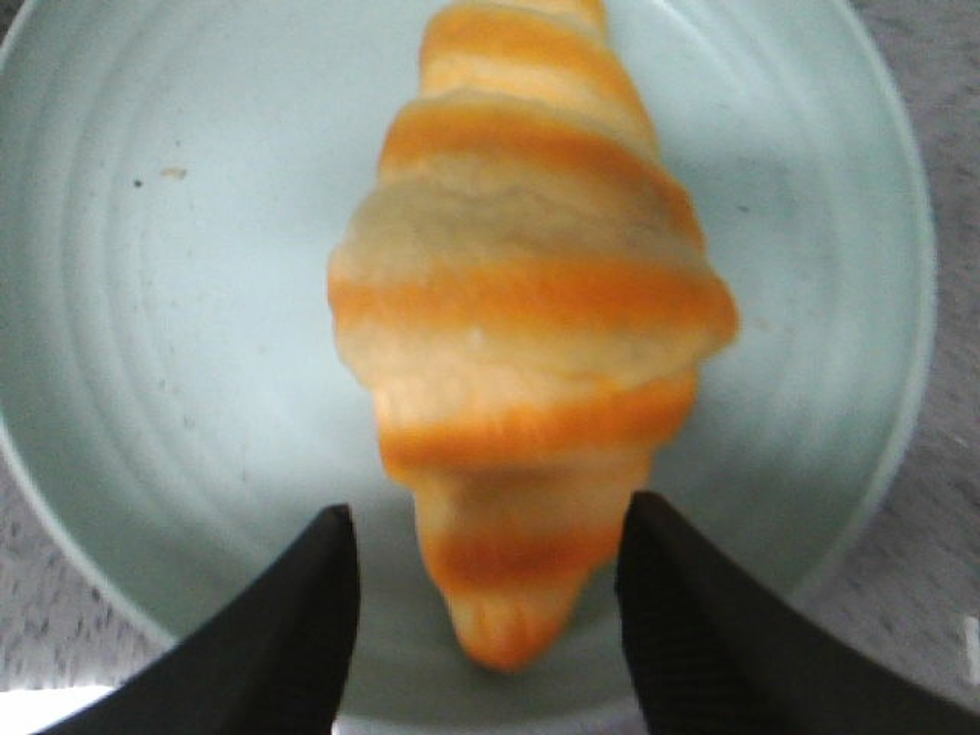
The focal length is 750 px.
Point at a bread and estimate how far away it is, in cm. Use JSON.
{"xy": [527, 322], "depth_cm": 12.7}
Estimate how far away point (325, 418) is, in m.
0.165
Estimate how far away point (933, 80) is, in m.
0.206
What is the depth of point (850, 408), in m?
0.164
